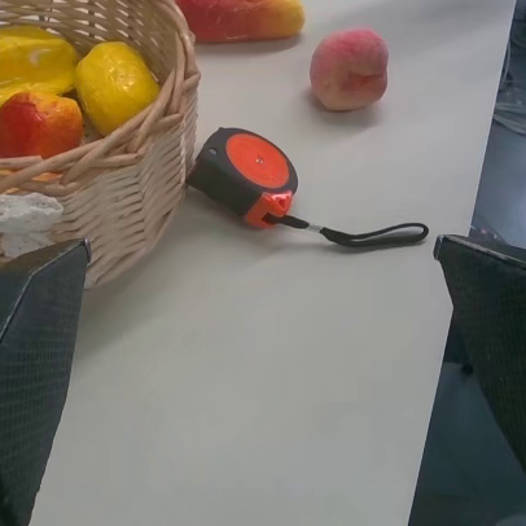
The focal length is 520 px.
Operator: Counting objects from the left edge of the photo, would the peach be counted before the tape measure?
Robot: No.
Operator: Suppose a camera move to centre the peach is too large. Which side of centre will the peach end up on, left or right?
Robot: Left.
